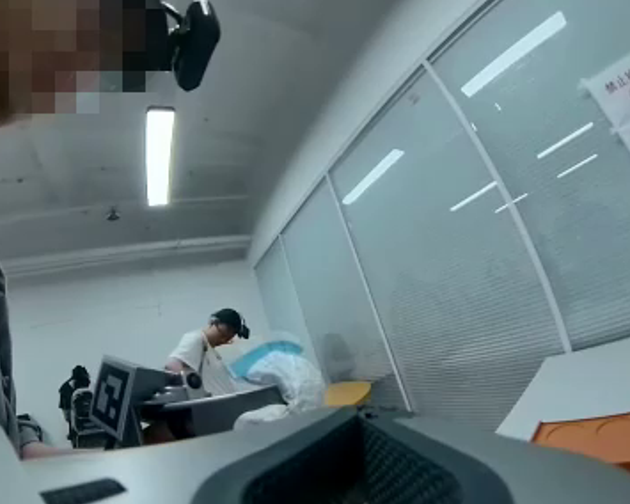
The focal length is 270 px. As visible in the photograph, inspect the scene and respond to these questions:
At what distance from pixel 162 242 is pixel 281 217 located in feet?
5.266

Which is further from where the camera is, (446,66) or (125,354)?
(125,354)

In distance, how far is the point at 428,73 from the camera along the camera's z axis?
1.271 metres

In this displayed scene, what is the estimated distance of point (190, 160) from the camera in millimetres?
3231

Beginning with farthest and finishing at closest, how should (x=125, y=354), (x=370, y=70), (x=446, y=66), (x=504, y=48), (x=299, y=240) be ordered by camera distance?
1. (x=125, y=354)
2. (x=299, y=240)
3. (x=370, y=70)
4. (x=446, y=66)
5. (x=504, y=48)

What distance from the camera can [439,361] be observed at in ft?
4.509

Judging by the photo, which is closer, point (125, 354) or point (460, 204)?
point (460, 204)

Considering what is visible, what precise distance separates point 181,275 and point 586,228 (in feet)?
13.603

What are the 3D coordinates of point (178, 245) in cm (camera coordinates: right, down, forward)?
(-173.0, -9.3, 329.5)

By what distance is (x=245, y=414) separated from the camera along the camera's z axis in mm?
185

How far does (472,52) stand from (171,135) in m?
2.060

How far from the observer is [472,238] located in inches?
45.73

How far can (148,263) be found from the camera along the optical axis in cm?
356.0

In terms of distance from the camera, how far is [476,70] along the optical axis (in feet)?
3.392

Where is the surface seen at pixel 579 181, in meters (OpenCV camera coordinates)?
(1.001, -0.298, 0.726)

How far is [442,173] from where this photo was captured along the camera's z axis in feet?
4.204

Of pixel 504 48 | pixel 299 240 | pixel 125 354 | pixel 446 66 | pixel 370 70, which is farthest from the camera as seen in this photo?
pixel 125 354

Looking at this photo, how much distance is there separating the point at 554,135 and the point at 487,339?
996 millimetres

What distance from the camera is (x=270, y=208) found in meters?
3.134

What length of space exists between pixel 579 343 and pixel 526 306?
284 mm

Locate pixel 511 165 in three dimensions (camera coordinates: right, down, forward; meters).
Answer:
(0.848, -0.399, 0.963)

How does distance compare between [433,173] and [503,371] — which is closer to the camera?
[503,371]

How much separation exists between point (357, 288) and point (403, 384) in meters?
0.769
